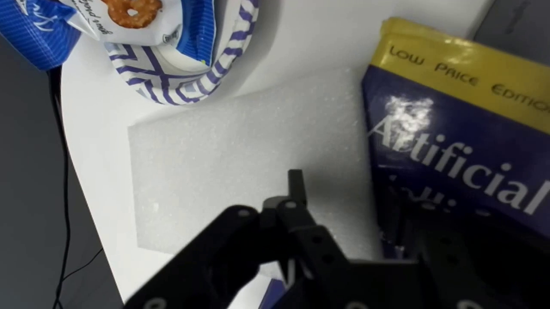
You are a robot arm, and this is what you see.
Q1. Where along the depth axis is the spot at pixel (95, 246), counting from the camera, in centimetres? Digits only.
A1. 136.3

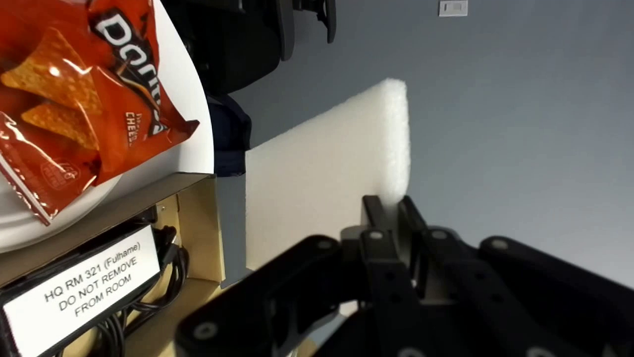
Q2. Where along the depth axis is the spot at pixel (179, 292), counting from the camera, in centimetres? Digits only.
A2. 34.4

